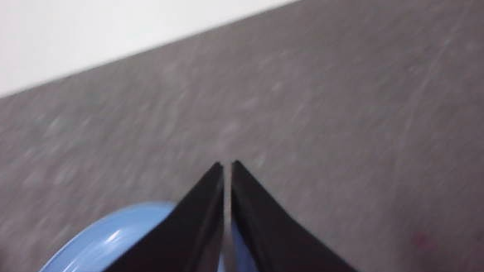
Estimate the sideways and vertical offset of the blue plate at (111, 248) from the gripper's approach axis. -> Shift 11.1 centimeters to the left and 20.9 centimeters down.
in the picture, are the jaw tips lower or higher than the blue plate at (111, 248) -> In the picture, the jaw tips appear higher than the blue plate at (111, 248).
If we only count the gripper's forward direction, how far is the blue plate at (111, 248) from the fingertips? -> 17.9 centimeters ahead.
